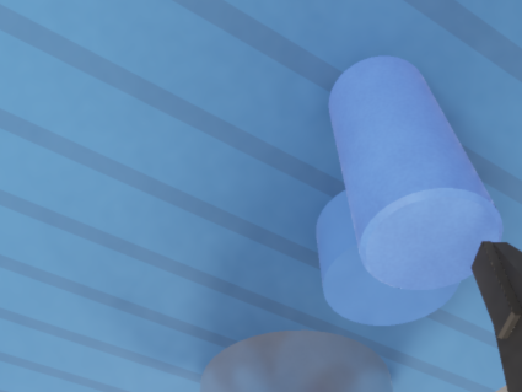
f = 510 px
**Question:** Say which is more distant from the camera: point (x=220, y=270) or the cylinder near (x=407, y=179).
**Answer:** point (x=220, y=270)

**Question:** Point (x=403, y=159) — depth?
**Answer:** 10.3 centimeters

**Question:** What's the camera's distance to point (x=190, y=350)?
**Answer:** 22.6 centimeters

**Question:** depth of point (x=178, y=232)
**Answer:** 18.2 centimeters

**Question:** What is the true 3D distance from point (x=148, y=137) to the cylinder near (x=407, y=179)?
**Answer:** 8.7 centimeters

**Question:** Tell me the distance from the camera to point (x=148, y=137).
**Answer:** 15.7 centimeters

**Question:** If you stretched a string from point (x=403, y=159) straight to point (x=462, y=383), how long would it be?
**Answer:** 18.1 centimeters

**Question:** Estimate the distance between the camera and point (x=195, y=60).
**Answer:** 14.1 centimeters

